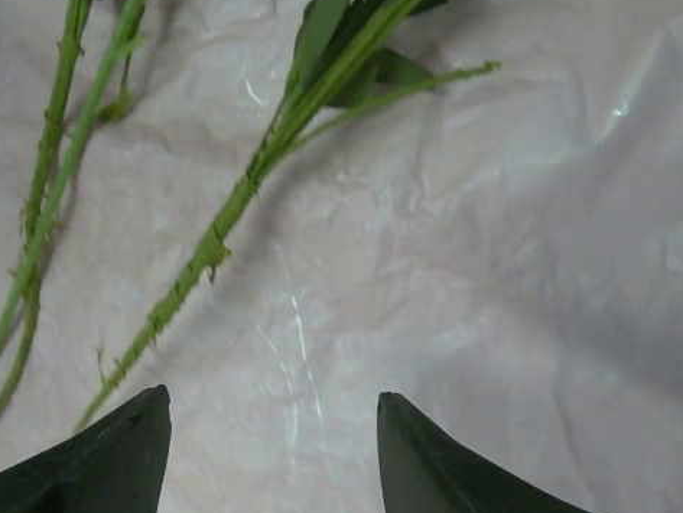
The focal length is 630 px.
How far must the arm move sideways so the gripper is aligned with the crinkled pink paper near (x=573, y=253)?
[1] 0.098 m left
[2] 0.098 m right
[2]
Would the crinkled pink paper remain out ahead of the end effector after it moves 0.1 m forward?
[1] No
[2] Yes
[1]
